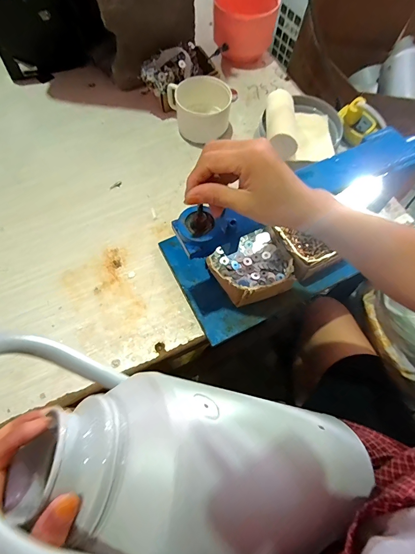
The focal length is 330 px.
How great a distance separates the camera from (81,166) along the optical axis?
0.659 m

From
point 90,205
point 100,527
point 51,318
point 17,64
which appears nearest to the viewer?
point 100,527

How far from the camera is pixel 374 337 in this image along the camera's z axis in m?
0.737

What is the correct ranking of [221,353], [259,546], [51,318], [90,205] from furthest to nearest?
[221,353] > [90,205] > [51,318] > [259,546]

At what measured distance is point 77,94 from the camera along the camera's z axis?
73.6 centimetres

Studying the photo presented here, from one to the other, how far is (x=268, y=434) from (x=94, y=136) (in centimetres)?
65.0

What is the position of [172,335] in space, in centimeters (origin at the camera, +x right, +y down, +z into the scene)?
(-5.5, 9.2, 51.2)

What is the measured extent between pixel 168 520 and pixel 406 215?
0.640 metres

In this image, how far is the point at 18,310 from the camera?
0.512 metres

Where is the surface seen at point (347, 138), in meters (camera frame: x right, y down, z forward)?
(0.294, -0.289, 0.686)

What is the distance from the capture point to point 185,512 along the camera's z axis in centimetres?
22.4

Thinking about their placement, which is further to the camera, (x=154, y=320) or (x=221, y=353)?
(x=221, y=353)

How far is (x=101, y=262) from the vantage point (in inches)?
22.21

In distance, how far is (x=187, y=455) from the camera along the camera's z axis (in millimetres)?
237

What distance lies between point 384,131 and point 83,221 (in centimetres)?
51.4

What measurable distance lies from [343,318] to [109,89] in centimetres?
75.2

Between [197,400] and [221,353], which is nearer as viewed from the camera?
[197,400]

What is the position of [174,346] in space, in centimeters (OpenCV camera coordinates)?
(-5.2, 10.6, 50.4)

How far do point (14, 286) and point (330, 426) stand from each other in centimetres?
51.4

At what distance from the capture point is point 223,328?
505 millimetres

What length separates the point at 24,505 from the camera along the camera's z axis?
0.241 metres

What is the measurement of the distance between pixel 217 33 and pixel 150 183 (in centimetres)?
41.7

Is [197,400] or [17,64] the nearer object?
[197,400]
